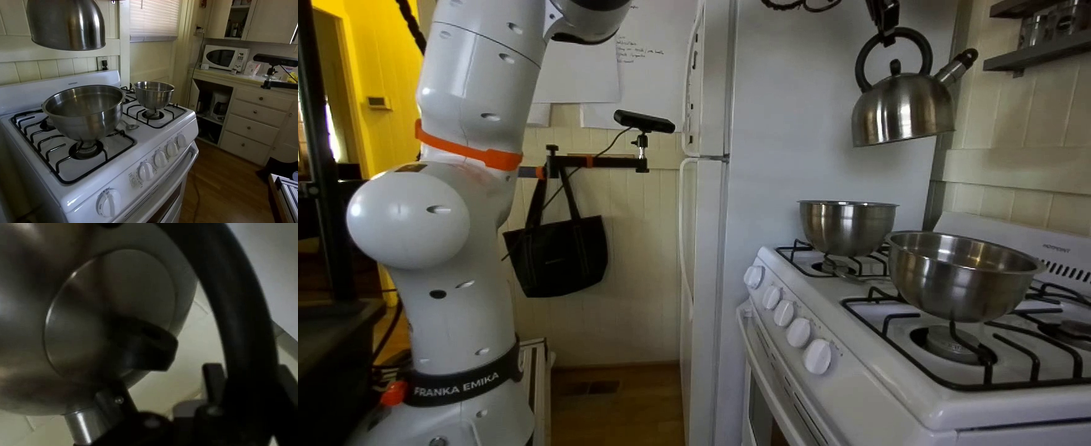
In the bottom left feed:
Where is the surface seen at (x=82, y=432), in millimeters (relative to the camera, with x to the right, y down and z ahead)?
(-38, 56, 253)

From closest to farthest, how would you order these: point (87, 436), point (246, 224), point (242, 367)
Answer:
1. point (242, 367)
2. point (87, 436)
3. point (246, 224)

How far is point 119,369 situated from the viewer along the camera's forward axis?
0.743ft

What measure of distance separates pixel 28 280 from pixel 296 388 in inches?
4.70

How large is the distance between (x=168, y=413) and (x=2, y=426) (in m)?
0.257

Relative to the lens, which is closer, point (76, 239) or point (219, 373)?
point (219, 373)

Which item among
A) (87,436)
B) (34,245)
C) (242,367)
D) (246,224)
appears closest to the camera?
(242,367)

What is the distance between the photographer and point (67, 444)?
627 millimetres

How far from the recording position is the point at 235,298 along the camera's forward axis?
5.21 inches

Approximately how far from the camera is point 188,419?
132 millimetres

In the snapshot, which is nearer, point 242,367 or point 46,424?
point 242,367

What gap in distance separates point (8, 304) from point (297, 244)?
40.8 cm

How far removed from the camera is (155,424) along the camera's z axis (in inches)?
4.59

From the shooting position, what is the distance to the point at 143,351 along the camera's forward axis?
188mm

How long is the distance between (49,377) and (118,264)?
0.064 m

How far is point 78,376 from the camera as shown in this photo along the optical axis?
0.217 metres

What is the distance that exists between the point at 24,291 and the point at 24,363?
0.036m

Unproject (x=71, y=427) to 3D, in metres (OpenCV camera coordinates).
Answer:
(-0.045, 0.054, 0.256)

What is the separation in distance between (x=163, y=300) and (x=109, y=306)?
3.0 cm

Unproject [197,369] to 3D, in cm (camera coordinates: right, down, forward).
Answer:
(7.3, 5.3, 65.6)

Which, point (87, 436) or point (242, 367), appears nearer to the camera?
point (242, 367)

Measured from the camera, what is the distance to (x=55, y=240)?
0.189 m

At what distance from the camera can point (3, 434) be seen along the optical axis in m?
0.661
